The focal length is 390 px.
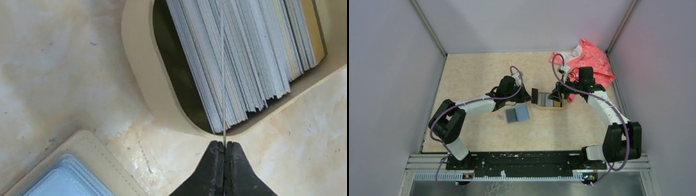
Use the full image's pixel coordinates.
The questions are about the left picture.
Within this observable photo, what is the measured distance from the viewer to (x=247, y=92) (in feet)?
0.72

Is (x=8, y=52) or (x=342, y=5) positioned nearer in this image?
(x=8, y=52)

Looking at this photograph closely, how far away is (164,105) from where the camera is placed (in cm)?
20.7

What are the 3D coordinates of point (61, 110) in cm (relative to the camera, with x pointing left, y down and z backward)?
(5.7, 0.6, -20.9)

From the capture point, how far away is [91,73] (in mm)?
217

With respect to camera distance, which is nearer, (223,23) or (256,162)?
(223,23)

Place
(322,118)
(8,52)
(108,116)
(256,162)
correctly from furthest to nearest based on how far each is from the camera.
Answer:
1. (322,118)
2. (256,162)
3. (108,116)
4. (8,52)

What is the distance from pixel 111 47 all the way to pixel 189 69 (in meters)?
0.05

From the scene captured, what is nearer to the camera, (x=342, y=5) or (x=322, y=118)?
(x=342, y=5)

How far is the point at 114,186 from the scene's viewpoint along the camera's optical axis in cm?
21.5

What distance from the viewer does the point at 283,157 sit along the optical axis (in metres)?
0.29

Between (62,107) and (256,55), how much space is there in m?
0.11

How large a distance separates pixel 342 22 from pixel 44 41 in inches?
8.48

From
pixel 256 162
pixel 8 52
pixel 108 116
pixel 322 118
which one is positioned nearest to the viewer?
pixel 8 52

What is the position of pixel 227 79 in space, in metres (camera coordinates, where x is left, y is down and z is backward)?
(-0.030, -0.010, -0.211)

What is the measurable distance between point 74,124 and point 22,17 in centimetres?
5.9

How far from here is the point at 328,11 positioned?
0.29 metres

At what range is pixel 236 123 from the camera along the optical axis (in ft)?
0.71

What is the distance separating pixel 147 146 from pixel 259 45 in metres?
0.09

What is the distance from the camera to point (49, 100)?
8.12 inches

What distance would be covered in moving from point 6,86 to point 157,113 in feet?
0.26

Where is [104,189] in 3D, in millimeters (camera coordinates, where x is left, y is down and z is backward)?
(36, 49, -211)

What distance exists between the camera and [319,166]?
0.32 m
